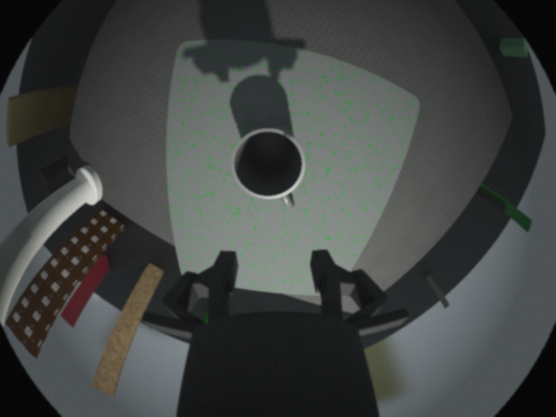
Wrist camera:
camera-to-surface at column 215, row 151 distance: 259 mm
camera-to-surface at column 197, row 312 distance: 2202 mm
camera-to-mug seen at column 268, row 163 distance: 267 mm
